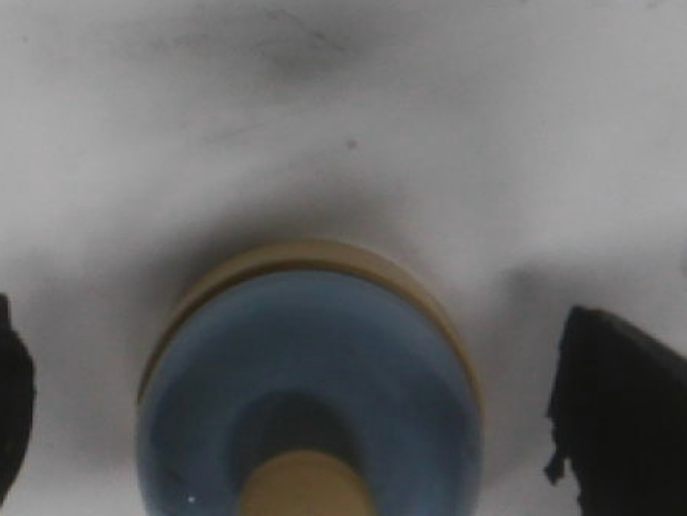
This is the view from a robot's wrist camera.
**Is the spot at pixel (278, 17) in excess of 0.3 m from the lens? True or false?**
false

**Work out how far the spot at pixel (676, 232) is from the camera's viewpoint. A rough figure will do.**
Roughly 0.15 m from the viewpoint.

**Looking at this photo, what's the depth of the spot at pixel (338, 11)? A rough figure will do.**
It's 0.14 m away.

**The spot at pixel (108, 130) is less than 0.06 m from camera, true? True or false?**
false

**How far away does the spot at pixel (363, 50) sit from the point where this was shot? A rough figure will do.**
About 0.14 m from the camera.

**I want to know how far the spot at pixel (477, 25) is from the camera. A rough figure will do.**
Maybe 0.14 m.

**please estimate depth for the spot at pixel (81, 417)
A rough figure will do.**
Approximately 0.15 m.

